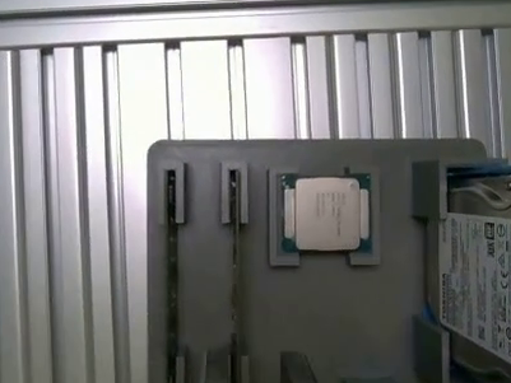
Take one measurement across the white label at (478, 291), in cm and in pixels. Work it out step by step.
Actual size ≈ 6.2 cm
Endpoints: (478, 215), (479, 346)
Size in the image = √((479 − 478)² + (346 − 215)²) = 131 px
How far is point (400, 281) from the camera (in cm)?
30.3
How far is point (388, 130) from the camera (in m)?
0.313
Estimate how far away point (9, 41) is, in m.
0.317
